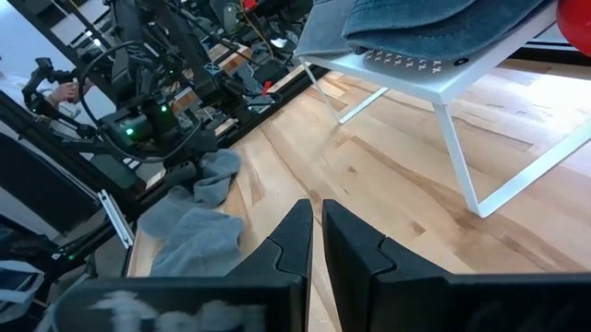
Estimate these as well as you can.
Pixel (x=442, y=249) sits 0.29 meters from the camera.
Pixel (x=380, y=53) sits 0.29 meters from the camera.
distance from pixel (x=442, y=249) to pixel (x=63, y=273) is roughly 0.89 meters
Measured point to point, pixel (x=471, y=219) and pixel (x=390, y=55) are 0.18 meters apart.
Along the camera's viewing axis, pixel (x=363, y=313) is 0.07 meters out.
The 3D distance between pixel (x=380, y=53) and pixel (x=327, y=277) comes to 0.25 meters.
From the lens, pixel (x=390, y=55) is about 0.28 meters away.
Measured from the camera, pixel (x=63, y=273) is 0.76 meters away.
